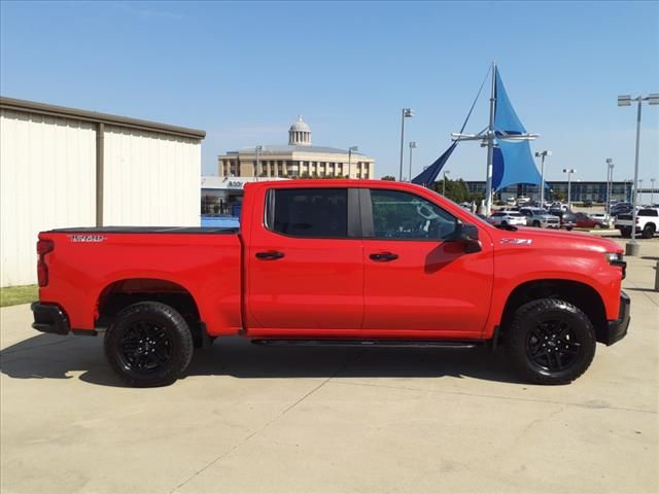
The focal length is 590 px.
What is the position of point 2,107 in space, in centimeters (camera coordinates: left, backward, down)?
(561, -1012, -239)

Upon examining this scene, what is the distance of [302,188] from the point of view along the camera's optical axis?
213 inches

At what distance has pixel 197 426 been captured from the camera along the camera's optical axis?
439 centimetres

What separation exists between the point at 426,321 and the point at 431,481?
182 cm

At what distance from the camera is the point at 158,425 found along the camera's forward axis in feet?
14.5

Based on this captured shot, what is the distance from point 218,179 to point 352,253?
73.1 meters

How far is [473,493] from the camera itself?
11.1ft

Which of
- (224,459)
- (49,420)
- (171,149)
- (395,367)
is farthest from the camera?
(171,149)

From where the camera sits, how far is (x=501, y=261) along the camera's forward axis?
5.09 metres

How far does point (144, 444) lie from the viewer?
4.11m

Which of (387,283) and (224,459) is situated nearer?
(224,459)

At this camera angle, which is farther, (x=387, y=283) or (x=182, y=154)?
(x=182, y=154)

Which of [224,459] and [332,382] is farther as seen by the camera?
[332,382]

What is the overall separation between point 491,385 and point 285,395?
183 cm

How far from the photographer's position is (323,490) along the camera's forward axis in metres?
3.42

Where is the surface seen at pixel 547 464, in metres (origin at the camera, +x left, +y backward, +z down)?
(-1.37, -3.72, 1.37)

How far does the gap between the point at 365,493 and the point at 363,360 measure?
2.72 meters

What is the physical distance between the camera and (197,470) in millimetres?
3701

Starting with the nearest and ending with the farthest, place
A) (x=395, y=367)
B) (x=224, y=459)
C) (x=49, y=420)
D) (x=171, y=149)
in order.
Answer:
(x=224, y=459)
(x=49, y=420)
(x=395, y=367)
(x=171, y=149)

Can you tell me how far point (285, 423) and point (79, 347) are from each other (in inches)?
136

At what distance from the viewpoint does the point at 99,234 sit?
525cm

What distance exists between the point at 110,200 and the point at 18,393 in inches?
299

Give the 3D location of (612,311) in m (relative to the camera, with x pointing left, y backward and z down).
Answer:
(-2.46, -5.15, 0.56)
